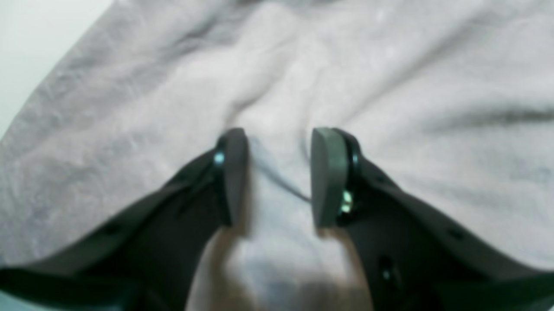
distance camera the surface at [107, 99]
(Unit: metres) 0.138
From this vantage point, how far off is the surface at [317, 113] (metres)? 0.123
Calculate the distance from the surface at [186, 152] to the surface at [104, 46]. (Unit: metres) 0.081
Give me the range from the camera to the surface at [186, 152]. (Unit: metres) 0.132
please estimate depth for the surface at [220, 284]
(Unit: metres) 0.126
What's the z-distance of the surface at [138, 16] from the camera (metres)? 0.133
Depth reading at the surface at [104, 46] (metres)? 0.138
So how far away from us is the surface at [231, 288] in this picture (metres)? 0.125
